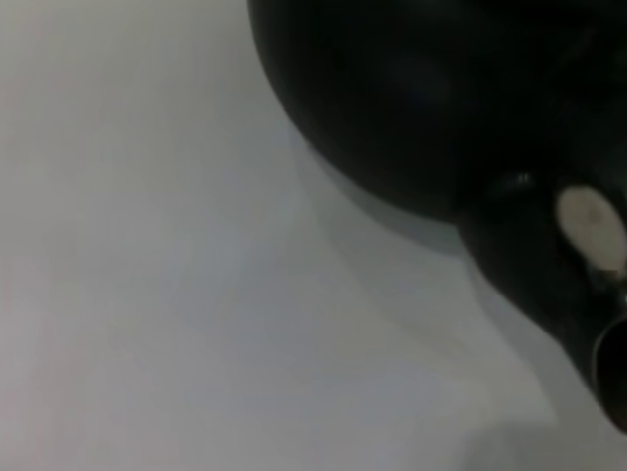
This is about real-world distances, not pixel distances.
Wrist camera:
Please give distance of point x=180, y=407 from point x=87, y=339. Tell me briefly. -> The distance separating point x=180, y=407 and point x=87, y=339 is roughly 1.3 in.
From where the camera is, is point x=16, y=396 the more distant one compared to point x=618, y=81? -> yes
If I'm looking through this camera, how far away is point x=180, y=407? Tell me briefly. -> Point x=180, y=407 appears at a camera distance of 8.1 in.
